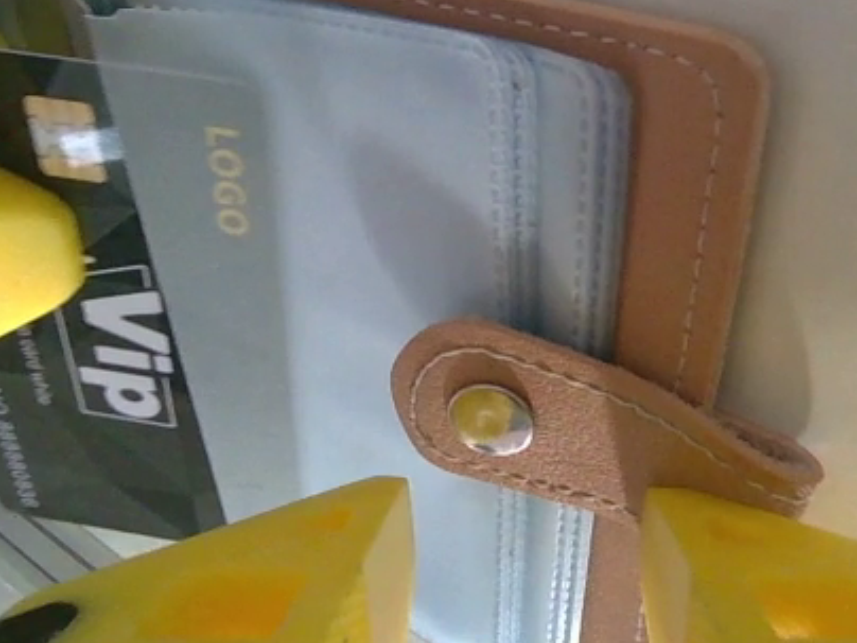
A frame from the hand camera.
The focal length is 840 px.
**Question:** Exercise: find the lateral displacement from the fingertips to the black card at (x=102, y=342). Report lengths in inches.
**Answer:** 2.4in to the left, more or less.

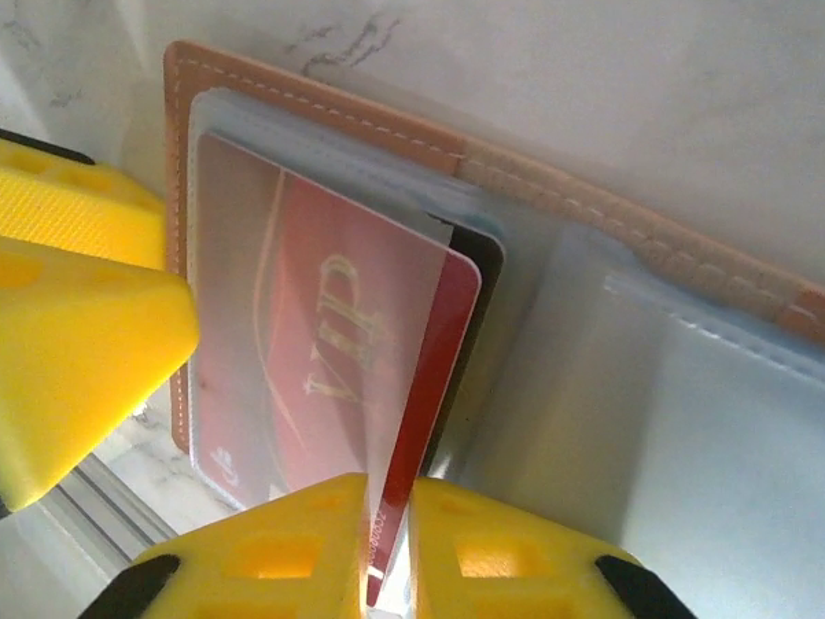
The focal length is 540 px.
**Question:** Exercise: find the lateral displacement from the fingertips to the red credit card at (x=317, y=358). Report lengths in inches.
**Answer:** 0.5in to the left, more or less.

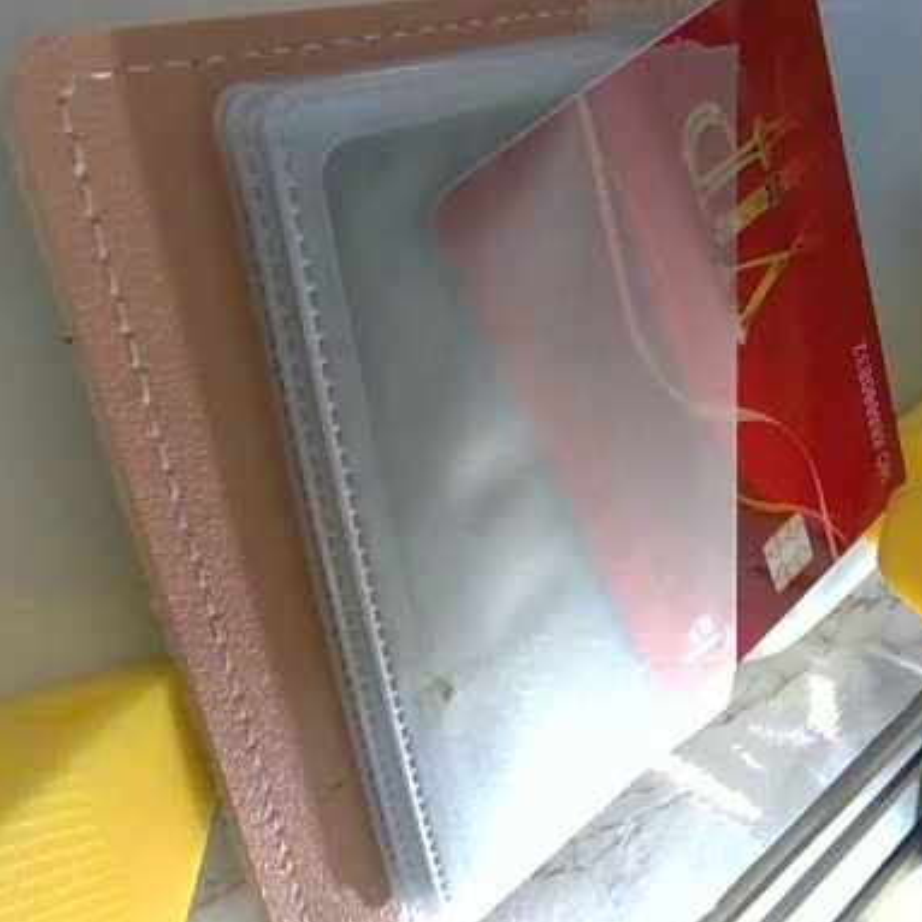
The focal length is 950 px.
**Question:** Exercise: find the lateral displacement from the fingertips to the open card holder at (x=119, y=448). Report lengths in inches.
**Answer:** 1.4in to the left, more or less.

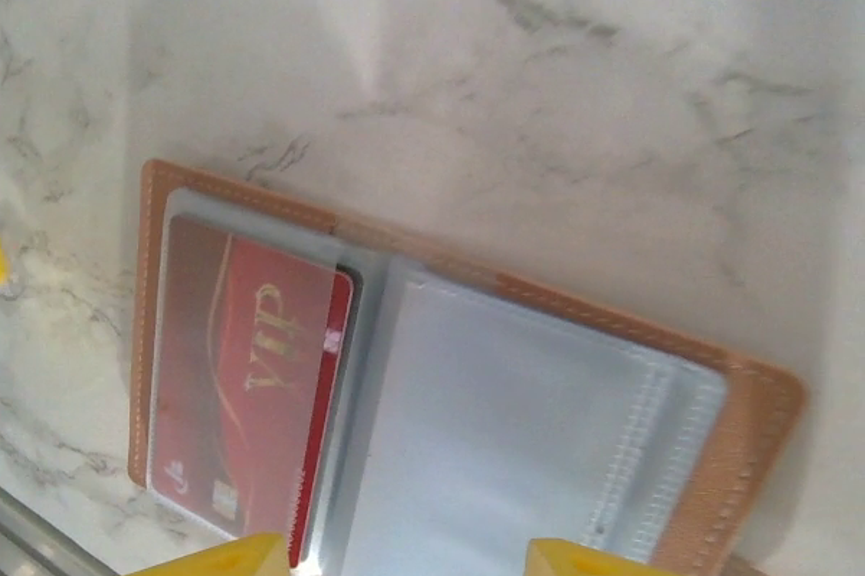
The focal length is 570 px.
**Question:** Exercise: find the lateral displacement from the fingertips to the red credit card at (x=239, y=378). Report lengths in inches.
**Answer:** 1.7in to the left, more or less.

